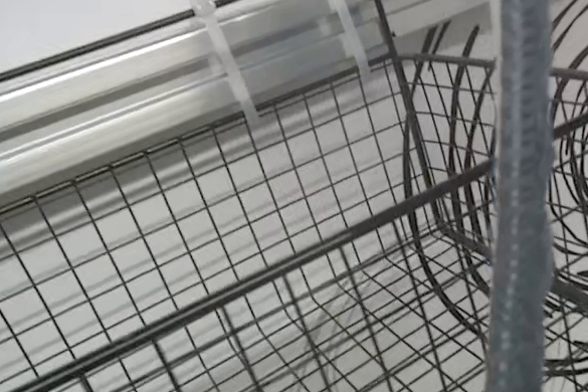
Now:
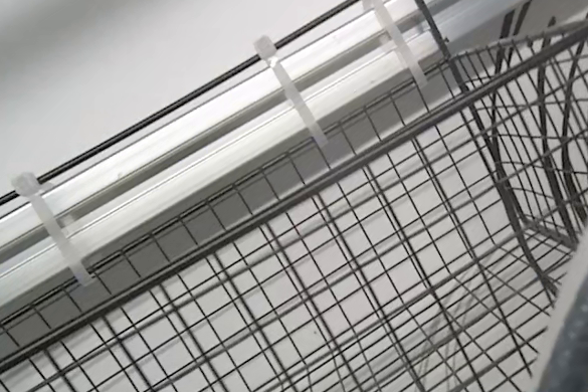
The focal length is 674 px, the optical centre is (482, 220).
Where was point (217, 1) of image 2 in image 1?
out of view
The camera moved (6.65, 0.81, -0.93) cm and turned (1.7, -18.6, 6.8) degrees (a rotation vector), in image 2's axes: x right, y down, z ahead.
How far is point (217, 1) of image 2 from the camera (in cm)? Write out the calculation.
Match in image 1: out of view, so can't triangulate
Depth by eye ≈ 30.6 cm
